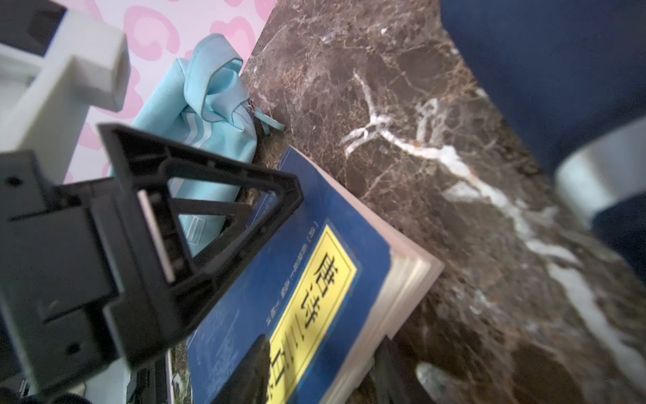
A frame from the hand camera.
### Which side of the frame, left or right, is free of the bag at (193, 111)?
A: right
B: left
A

### If the robot grabbed at the view's centre and missed the bag at (193, 111), on which side of the bag at (193, 111) did that attempt land, left or right?
A: left
B: right
B

